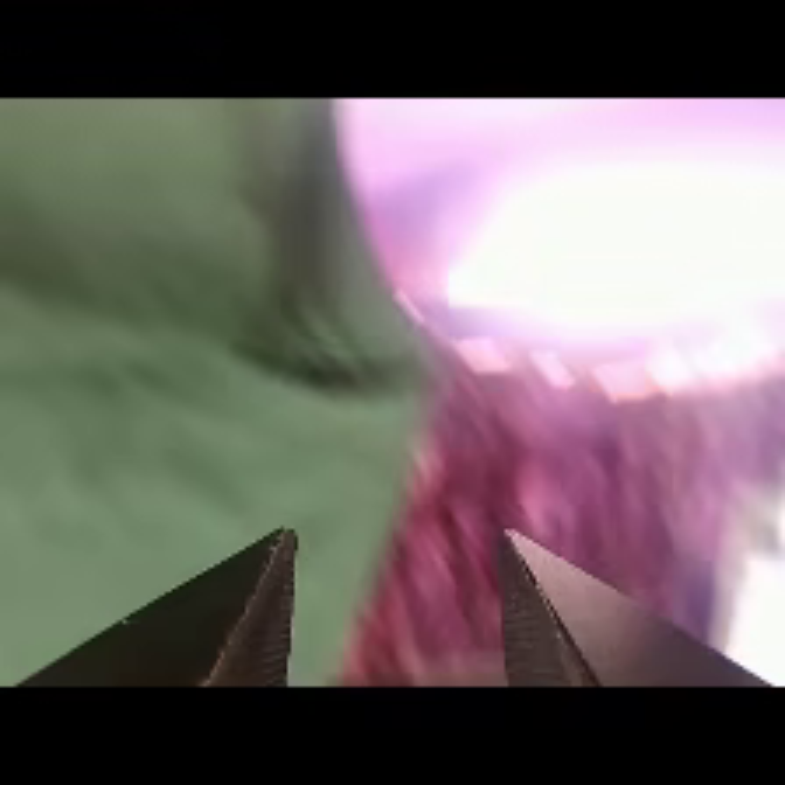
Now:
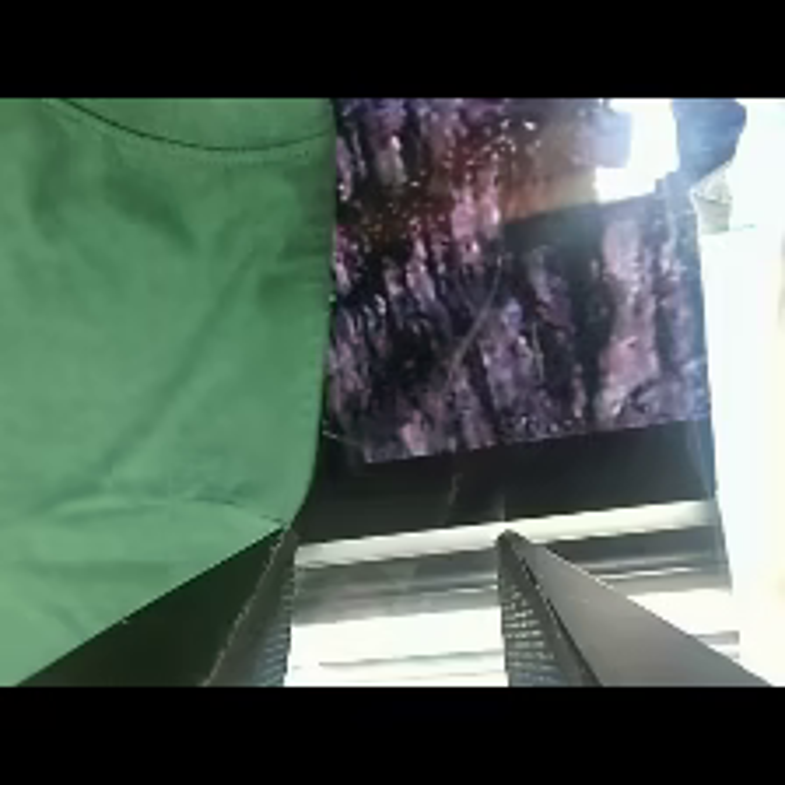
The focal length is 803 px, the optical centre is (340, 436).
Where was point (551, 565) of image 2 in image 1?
on the gripper
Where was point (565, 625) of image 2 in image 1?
on the gripper
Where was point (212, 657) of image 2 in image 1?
on the gripper
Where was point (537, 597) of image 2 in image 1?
on the gripper
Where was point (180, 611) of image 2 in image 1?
on the gripper
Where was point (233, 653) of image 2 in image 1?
on the gripper
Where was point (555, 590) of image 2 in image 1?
on the gripper
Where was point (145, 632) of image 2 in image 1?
on the gripper
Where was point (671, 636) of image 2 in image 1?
on the gripper
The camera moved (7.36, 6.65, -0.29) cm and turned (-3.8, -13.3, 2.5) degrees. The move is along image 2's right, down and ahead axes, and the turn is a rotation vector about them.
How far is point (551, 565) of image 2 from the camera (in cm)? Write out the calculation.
Match in image 1: it moves with the camera, so can't triangulate
Estimated depth: about 14.4 cm
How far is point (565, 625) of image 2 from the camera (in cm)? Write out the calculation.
Match in image 1: it moves with the camera, so can't triangulate
Estimated depth: about 12.3 cm
